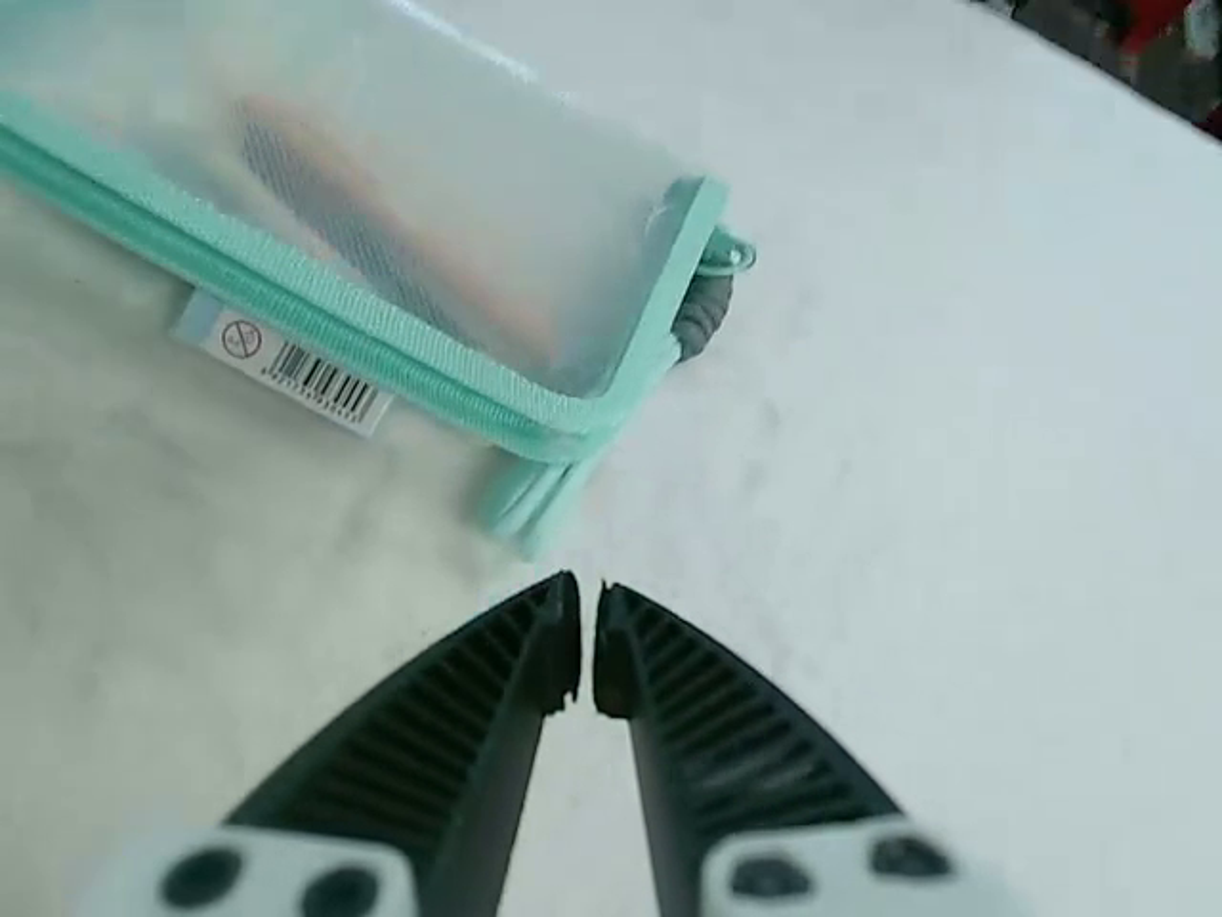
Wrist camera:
Prompt: I'd like to know the width of the white barcode label at (235,339). In mm, please.
Response: About 13 millimeters.

Prompt: Quick one: depth of the white barcode label at (235,339) (mm)?
Response: About 239 millimeters.

